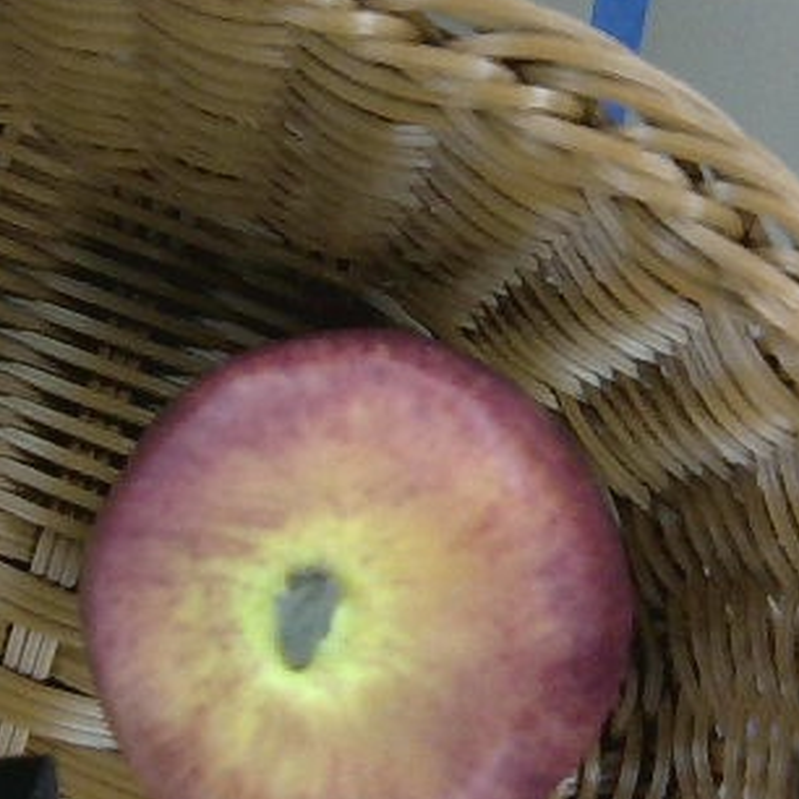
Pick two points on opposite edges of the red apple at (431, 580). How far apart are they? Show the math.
Physical size ≈ 7.5 cm
Opposite edges: (106, 703), (610, 514)
Size in pixels = √((610 − 106)² + (703 − 514)²) = 538 px
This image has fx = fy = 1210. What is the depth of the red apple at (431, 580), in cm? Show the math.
Distance from the camera = focal length × physical size / size in pixels = 1210 × 7.5 / 538 = 16.9 cm
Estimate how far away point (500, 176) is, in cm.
16.9
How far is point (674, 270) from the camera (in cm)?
16.3
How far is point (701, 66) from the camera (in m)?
0.226
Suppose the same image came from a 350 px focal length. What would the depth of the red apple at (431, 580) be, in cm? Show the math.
Distance from the camera = focal length × physical size / size in pixels = 350 × 7.5 / 538 = 4.9 cm
